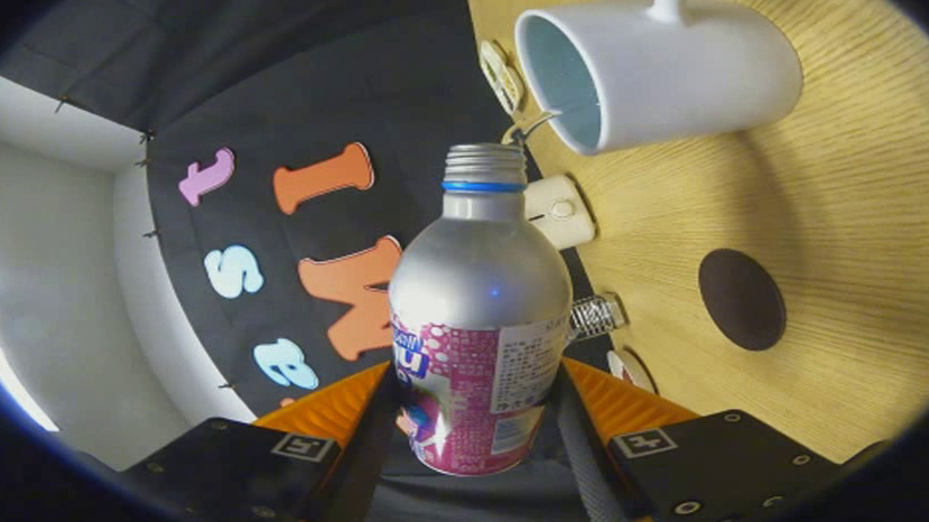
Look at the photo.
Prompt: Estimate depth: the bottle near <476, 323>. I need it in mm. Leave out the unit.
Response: 101

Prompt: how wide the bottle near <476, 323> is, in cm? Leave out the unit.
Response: 5.8

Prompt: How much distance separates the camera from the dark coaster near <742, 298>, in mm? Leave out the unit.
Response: 190

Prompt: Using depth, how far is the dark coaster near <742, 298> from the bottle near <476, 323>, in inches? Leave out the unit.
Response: 8.0

